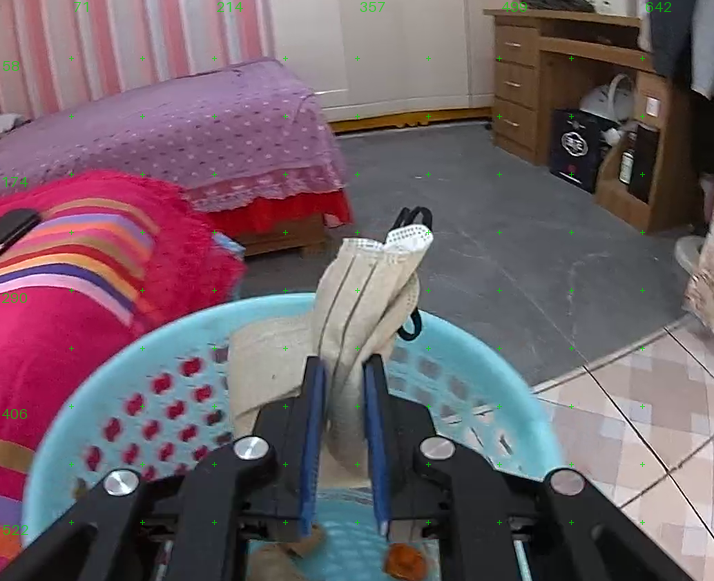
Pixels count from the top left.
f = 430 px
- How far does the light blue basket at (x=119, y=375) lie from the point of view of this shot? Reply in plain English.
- 21.9 centimetres, roughly.
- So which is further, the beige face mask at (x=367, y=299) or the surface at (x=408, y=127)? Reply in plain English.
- The surface at (x=408, y=127) is further away.
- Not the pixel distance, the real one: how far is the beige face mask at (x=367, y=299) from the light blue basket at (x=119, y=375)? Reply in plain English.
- Approximately 17.7 centimetres.
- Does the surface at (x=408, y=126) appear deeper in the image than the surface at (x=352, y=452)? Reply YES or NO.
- YES
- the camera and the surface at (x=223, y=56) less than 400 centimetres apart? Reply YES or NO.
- YES
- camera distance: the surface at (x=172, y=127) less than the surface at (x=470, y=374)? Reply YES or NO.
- NO
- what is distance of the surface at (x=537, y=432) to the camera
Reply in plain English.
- Around 17.0 centimetres.
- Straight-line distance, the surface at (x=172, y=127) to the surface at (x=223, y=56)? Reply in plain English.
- ~201.0 centimetres
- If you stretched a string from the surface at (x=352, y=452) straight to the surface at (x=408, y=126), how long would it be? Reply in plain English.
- About 262.8 centimetres apart.
